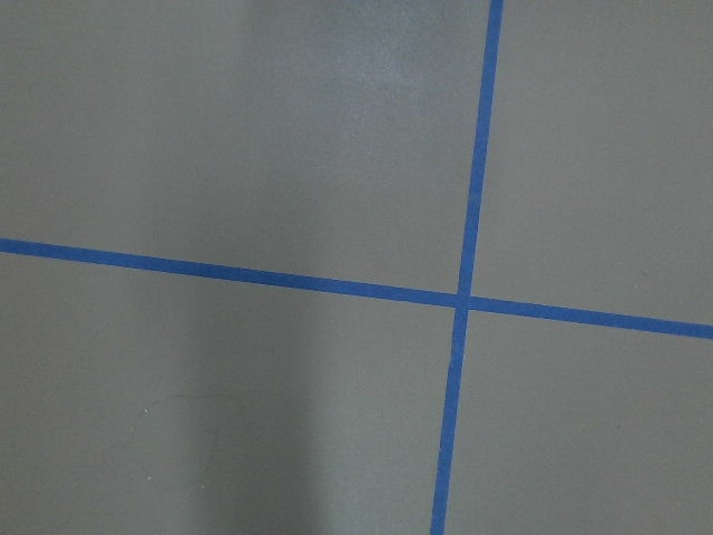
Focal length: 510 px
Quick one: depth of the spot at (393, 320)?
About 38.6 cm from the camera.
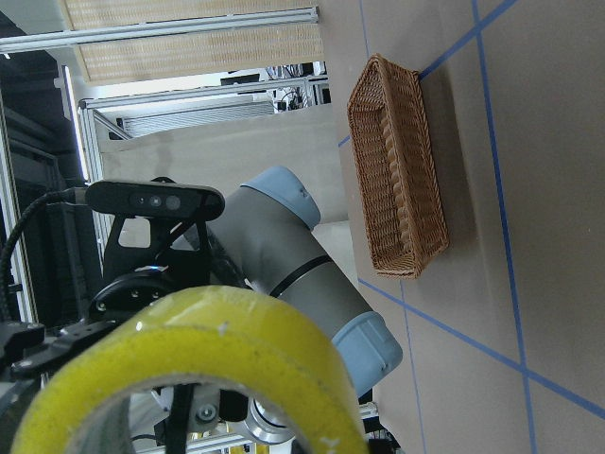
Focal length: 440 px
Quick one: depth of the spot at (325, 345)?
About 15.4 cm from the camera.
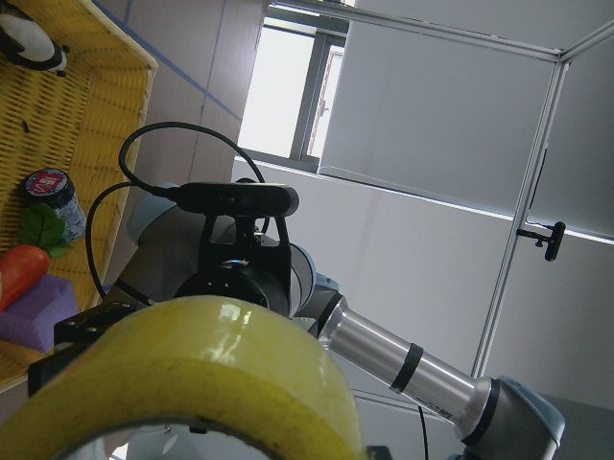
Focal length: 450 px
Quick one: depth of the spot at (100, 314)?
About 31.2 cm from the camera.
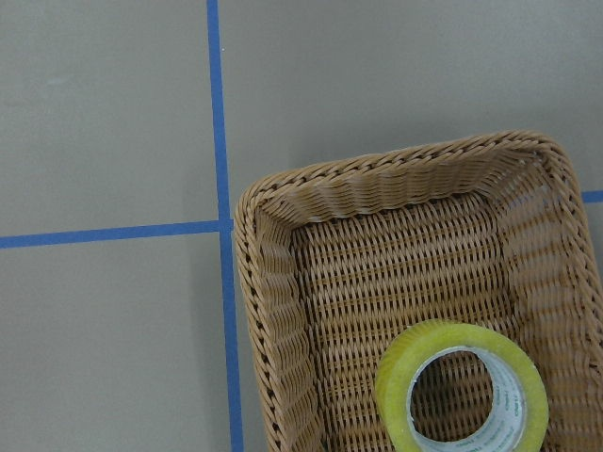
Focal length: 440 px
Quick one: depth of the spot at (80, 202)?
About 38.1 cm from the camera.
